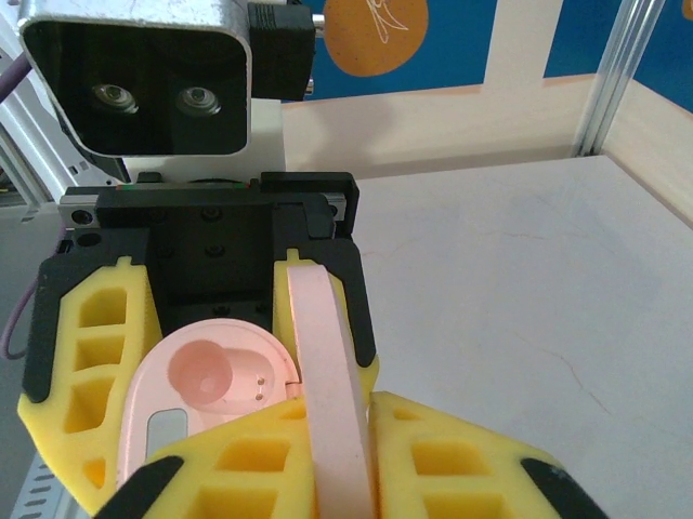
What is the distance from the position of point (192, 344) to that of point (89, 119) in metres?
0.06

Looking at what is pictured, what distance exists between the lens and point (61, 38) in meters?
0.08

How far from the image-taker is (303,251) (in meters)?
0.13

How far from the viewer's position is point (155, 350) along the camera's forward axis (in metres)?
0.10

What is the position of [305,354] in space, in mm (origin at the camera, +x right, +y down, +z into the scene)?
(-6, 16, 71)

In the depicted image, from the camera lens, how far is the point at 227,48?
8.6 cm

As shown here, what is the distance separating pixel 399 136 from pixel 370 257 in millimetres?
284

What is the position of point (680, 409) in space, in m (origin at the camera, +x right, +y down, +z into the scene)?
(0.337, 0.150, 0.422)

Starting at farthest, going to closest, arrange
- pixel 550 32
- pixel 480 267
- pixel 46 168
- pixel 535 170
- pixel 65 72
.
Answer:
pixel 535 170 > pixel 550 32 > pixel 480 267 > pixel 46 168 > pixel 65 72

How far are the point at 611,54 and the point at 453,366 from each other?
2.027ft

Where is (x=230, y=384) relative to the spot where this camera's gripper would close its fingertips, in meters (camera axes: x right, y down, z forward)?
(-0.029, -0.003, 0.010)

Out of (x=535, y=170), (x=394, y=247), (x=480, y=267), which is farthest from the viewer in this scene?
(x=535, y=170)

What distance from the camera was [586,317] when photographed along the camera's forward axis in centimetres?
51.2

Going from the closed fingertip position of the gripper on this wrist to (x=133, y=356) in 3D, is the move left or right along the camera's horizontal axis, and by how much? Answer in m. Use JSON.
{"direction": "left", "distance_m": 0.053}

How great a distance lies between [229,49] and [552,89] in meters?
0.81

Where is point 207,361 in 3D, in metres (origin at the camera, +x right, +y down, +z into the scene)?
(-0.034, 0.025, 0.105)

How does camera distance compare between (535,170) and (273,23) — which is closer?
(273,23)

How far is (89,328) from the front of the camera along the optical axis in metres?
0.10

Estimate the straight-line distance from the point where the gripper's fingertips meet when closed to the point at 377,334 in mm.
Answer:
419

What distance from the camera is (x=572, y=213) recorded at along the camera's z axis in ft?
2.16

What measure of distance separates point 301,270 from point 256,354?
0.107 feet

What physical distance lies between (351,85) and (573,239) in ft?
1.38

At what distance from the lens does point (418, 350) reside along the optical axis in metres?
0.49

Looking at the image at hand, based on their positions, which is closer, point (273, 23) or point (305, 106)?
point (273, 23)

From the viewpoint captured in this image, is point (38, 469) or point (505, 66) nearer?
point (38, 469)

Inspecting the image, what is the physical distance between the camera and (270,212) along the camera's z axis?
13.9 cm

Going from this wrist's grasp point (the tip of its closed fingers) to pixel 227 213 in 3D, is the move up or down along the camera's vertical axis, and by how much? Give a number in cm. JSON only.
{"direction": "up", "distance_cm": 4.8}
